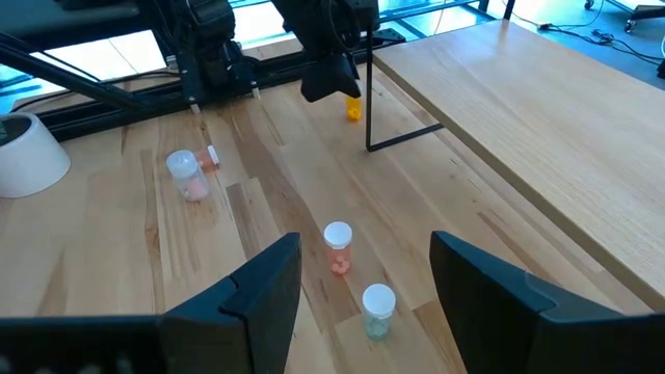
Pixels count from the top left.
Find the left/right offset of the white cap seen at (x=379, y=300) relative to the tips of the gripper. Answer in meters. For the white cap seen at (x=379, y=300): 0.021 meters right.
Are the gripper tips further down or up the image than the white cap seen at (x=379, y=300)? The gripper tips are further up in the image.
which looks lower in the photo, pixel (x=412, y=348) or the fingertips Pixel (x=412, y=348) is lower in the photo.
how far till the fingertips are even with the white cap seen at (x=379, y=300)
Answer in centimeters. I'd say 12.4 centimeters.
